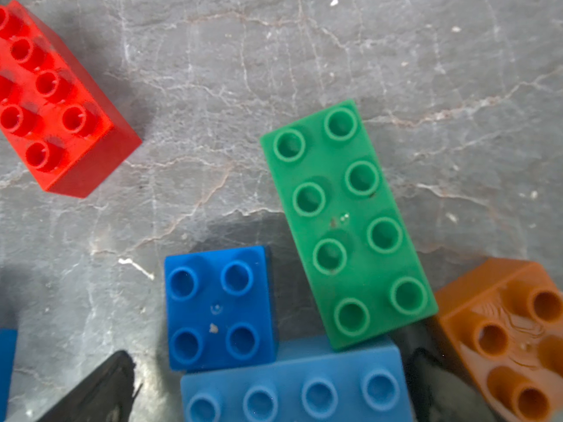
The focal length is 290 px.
Question: If the gripper were to line up with the blue square brick located at (219, 308), would it shift left or right? Answer in a sentence.
Answer: That's left.

Question: Give the straight-line distance between the light blue oblong lego brick located at (297, 403) and the tool tip. Reply in plain English.
Answer: Around 1.7 centimetres to the light blue oblong lego brick located at (297, 403).

Question: How far vertically does the blue square brick located at (219, 308) sit from the gripper's forward line, in the gripper's own frame? Tell me briefly.
Answer: Should be 2.2 centimetres up.

